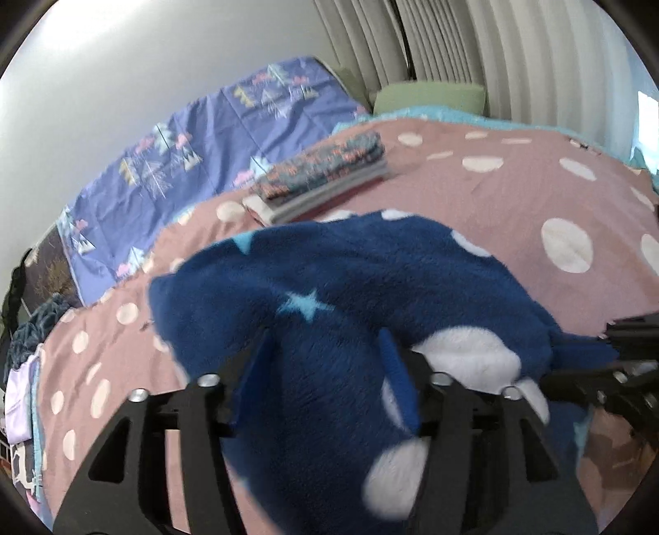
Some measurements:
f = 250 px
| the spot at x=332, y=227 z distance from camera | 0.179 metres |
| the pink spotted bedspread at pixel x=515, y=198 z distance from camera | 0.246 metres |
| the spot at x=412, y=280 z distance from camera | 0.126 metres |
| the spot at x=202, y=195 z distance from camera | 0.877 metres |
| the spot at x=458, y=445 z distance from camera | 0.046 metres |
